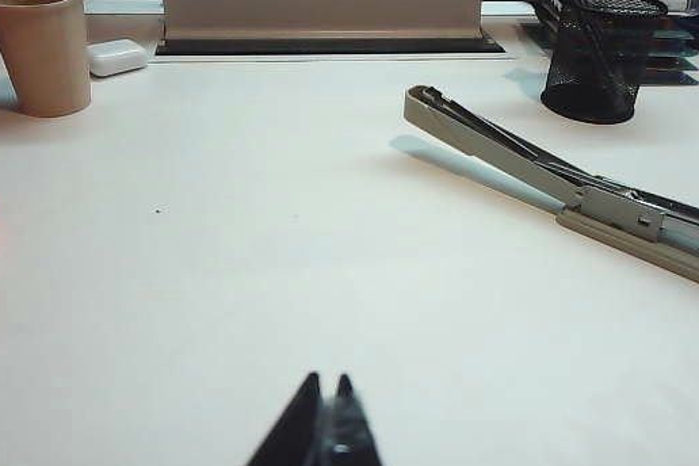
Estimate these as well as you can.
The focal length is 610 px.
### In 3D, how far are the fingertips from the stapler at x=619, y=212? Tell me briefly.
The stapler at x=619, y=212 sits 12.8 inches from the gripper's fingertips.

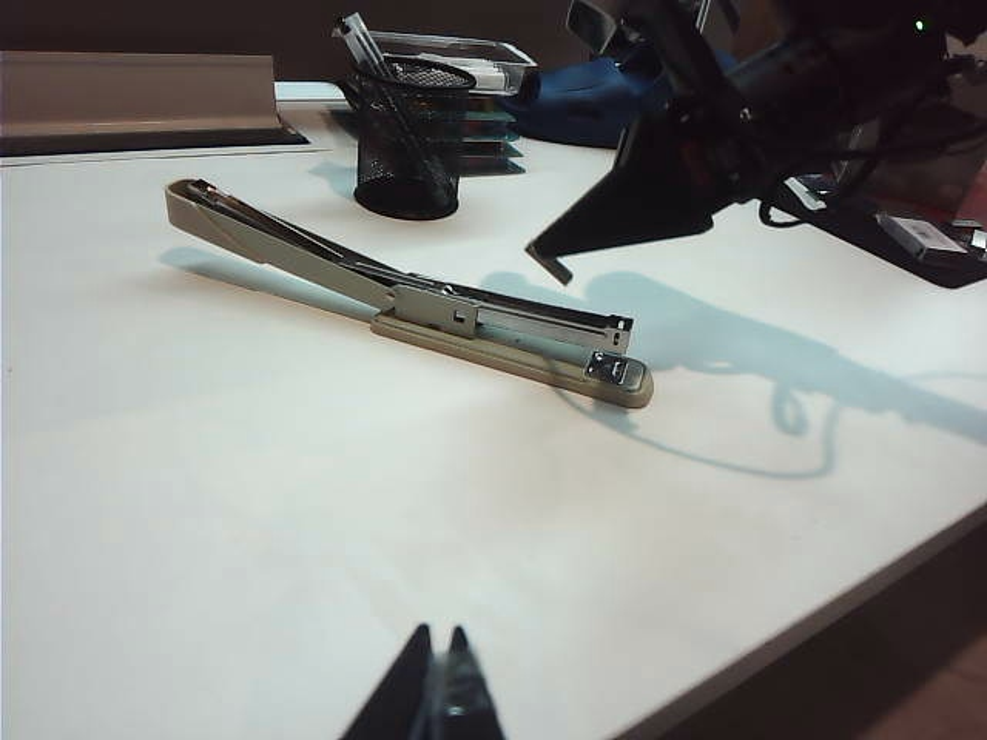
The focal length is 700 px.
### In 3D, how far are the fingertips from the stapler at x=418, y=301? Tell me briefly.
The stapler at x=418, y=301 sits 12.0 inches from the gripper's fingertips.

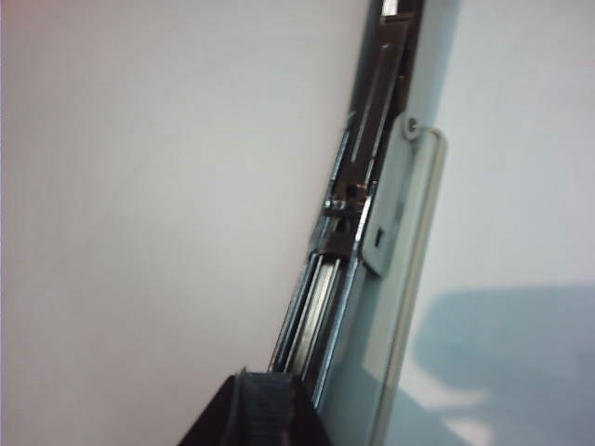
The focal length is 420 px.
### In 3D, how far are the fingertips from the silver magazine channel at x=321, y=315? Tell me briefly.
The silver magazine channel at x=321, y=315 sits 1.1 inches from the gripper's fingertips.

